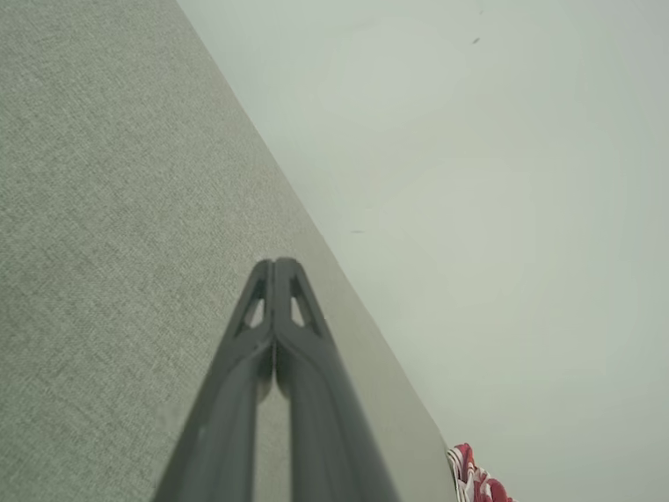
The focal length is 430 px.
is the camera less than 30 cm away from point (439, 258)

no

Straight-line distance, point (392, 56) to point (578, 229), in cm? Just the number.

38.8

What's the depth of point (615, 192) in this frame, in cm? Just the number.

67.9

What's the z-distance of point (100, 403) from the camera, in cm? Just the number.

17.0

